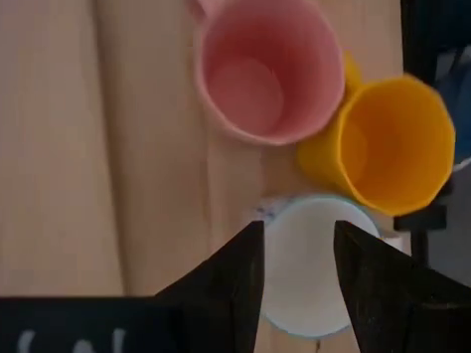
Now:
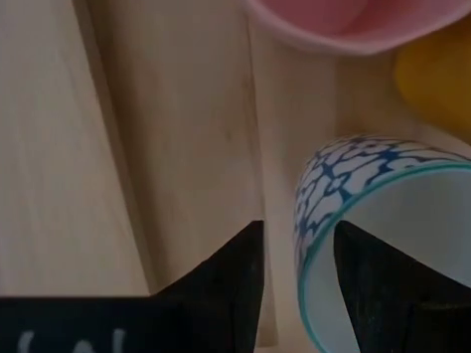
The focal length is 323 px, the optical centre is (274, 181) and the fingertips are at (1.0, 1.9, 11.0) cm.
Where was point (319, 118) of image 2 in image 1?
[251, 187]
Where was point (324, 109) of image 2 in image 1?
[254, 181]
